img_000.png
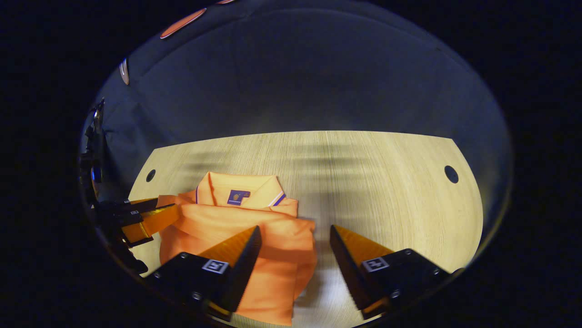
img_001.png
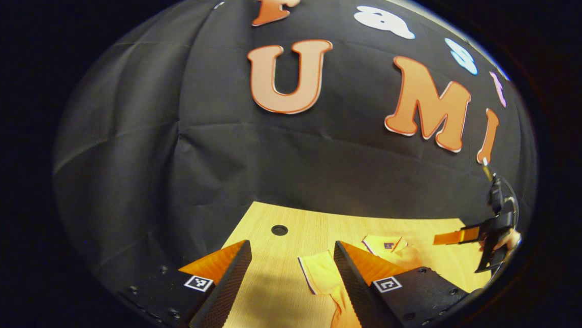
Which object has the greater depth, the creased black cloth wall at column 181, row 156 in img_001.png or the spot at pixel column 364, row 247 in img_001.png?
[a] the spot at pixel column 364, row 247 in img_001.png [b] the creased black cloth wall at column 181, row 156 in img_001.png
b

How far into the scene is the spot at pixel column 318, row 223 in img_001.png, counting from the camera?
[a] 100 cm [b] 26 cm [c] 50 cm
c

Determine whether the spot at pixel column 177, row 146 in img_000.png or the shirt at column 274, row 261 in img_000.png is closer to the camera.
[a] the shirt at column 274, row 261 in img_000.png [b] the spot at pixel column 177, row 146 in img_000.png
a

